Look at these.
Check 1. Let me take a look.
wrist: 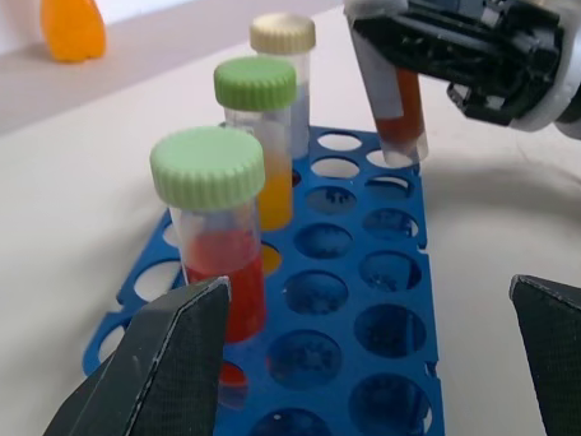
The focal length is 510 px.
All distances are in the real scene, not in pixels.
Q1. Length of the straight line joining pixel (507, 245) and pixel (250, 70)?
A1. 7.1 in

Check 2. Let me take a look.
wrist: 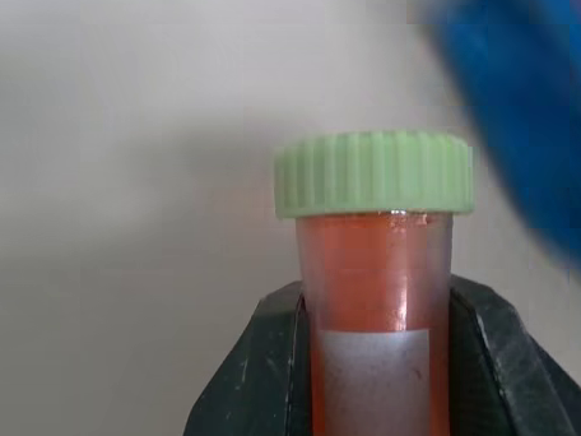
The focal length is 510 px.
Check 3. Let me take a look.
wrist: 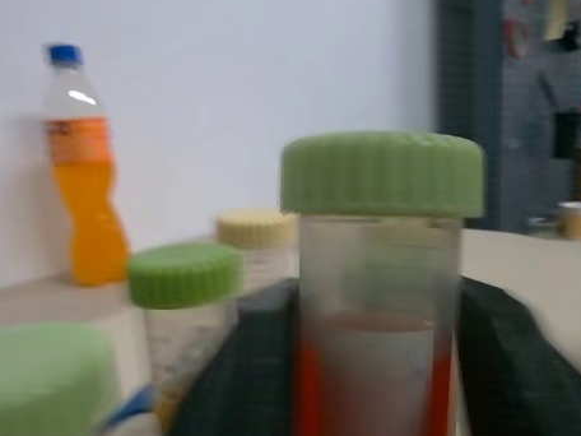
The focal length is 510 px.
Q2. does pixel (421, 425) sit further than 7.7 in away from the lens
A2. nope

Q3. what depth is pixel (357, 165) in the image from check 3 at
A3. 3.2 in

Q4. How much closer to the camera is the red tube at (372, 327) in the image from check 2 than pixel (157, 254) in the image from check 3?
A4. 4.2 in

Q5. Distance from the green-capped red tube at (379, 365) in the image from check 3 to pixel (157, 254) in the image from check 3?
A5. 4.6 in

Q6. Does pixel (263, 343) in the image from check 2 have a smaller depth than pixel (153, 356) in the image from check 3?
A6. yep

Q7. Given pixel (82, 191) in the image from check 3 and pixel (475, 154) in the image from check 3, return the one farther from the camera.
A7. pixel (82, 191) in the image from check 3

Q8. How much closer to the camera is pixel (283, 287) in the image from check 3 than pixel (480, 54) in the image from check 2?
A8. 2.2 in

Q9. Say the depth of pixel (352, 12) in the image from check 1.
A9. 9.9 in

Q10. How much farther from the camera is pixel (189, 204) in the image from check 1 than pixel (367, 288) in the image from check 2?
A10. 2.6 in

